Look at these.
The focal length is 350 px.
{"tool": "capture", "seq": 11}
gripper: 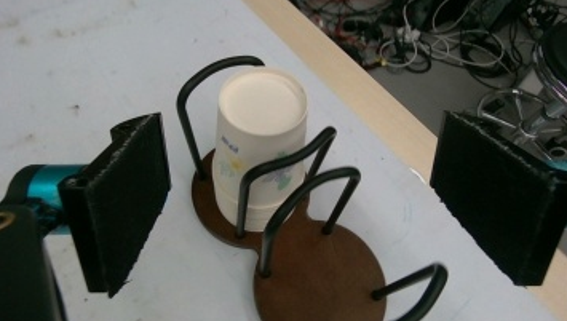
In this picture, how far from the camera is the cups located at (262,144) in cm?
approximately 19.3 cm
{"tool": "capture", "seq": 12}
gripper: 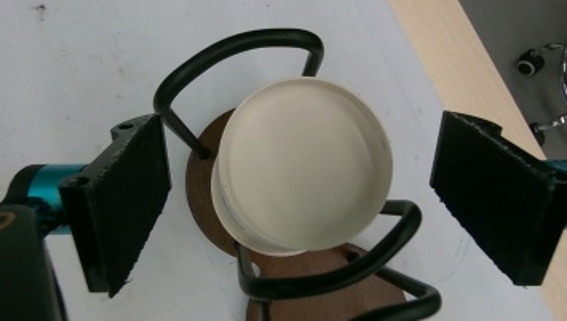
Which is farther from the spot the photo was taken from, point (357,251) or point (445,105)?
point (445,105)
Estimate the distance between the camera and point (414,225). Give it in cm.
approximately 11.5 cm
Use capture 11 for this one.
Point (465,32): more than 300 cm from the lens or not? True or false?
false
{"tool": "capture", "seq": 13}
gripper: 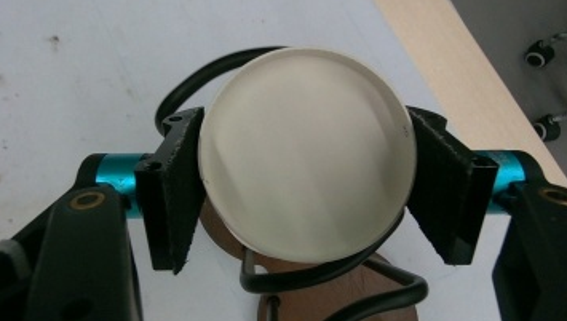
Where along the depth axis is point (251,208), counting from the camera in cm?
approximately 9.8 cm
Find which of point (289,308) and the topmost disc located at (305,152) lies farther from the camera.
point (289,308)
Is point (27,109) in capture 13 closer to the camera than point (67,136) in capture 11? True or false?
true
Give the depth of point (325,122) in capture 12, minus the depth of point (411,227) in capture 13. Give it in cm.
-14.3 cm
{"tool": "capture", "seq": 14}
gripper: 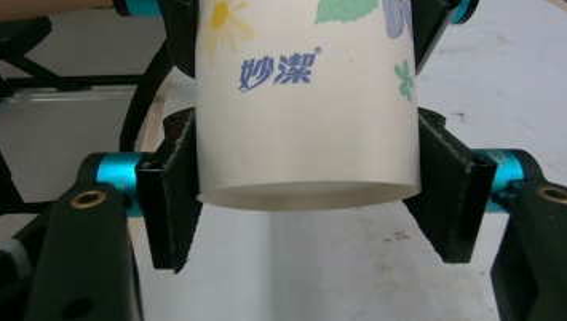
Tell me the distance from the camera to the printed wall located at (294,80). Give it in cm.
approximately 7.6 cm
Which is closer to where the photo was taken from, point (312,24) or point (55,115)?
point (312,24)
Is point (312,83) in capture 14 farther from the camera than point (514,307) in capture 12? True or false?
false
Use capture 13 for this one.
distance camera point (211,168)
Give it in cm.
approximately 9.6 cm
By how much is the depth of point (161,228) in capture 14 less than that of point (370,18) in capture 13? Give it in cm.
19.8 cm
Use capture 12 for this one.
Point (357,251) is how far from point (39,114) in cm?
approximately 23.2 cm
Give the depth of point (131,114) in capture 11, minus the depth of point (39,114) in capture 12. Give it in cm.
12.2 cm
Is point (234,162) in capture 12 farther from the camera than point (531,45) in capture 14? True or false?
false
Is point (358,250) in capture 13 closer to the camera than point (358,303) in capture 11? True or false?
true
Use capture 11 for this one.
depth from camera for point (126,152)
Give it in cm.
approximately 8.1 cm
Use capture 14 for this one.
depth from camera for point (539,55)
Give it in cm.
approximately 37.1 cm
